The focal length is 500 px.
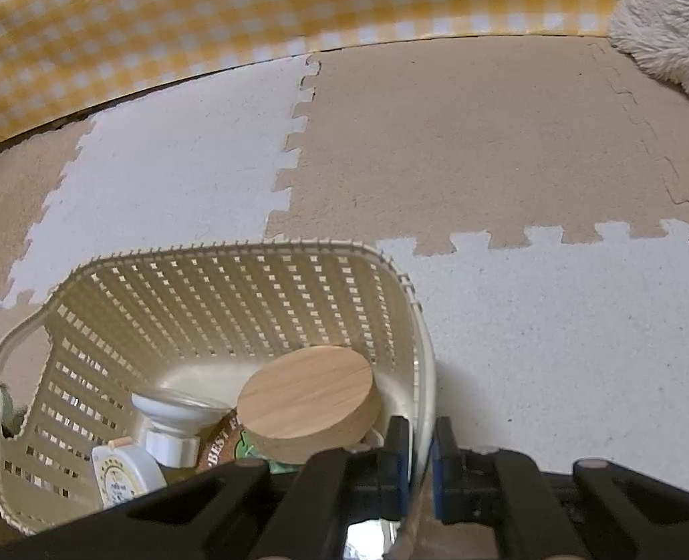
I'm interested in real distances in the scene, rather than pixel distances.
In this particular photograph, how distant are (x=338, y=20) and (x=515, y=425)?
0.432 m

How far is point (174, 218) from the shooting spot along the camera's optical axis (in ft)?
1.278

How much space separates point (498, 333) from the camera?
0.872ft

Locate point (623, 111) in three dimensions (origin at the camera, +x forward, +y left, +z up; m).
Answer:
(0.355, -0.229, 0.148)

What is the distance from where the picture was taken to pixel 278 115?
44.2cm

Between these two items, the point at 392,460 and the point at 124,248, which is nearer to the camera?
the point at 392,460

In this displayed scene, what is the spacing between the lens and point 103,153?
0.491m

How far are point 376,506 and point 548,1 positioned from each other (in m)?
0.516

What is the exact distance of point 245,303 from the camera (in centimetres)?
23.2

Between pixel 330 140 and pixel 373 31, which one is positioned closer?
pixel 330 140

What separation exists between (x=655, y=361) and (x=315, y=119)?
0.334 meters

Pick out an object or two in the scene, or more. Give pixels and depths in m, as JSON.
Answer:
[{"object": "wood-lidded jar", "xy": [309, 398], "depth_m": 0.222}, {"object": "cream slatted basket", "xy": [78, 308], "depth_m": 0.238}]

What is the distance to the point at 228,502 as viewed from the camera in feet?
0.240

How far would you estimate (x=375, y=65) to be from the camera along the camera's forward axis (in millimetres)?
463

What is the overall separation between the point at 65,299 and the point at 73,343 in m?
0.024

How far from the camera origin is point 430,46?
46.7 cm

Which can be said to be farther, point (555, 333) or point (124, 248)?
point (124, 248)

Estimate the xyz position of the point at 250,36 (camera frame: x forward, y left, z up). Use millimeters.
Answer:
(489, 110, 263)
